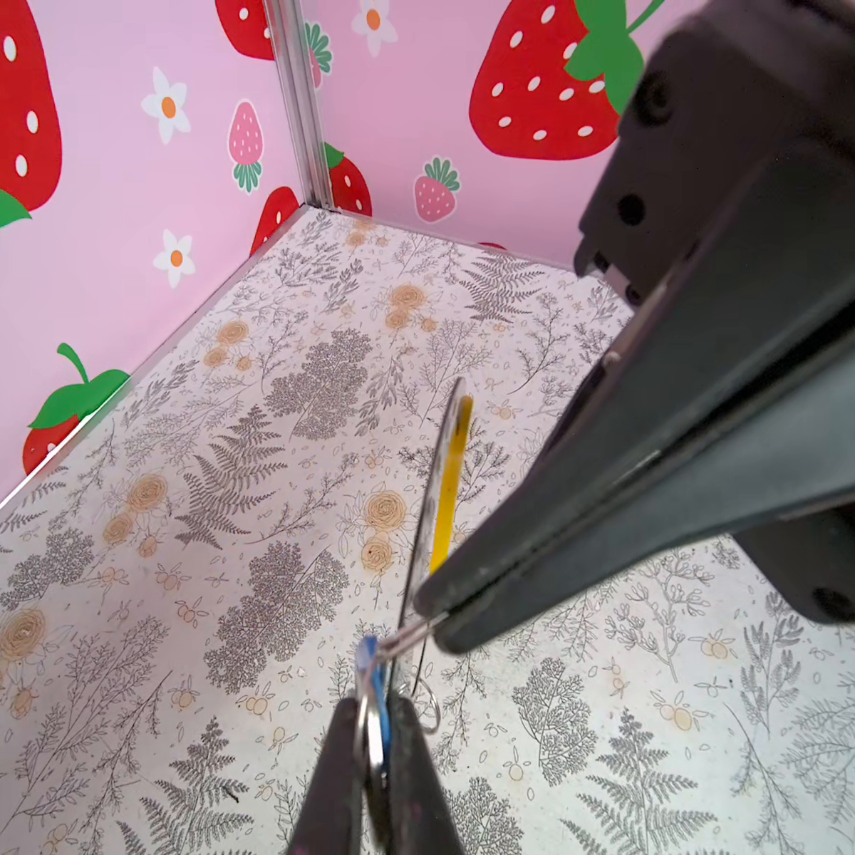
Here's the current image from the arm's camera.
To bring the fingertips to the blue-tagged key at pixel 381,685, the gripper must move 0.2 cm right, 0.6 cm up and 0.4 cm forward.
